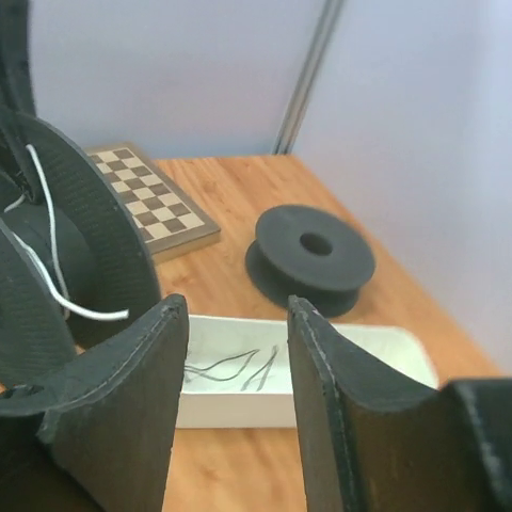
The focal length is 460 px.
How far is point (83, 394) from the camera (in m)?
0.074
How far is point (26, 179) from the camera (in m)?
0.288
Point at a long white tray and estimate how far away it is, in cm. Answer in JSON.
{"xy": [252, 347], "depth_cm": 57.7}
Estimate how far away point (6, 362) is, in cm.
30.1
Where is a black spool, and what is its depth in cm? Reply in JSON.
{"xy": [308, 258], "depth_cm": 68.7}
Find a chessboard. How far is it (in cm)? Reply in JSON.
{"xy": [179, 229], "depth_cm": 72.1}
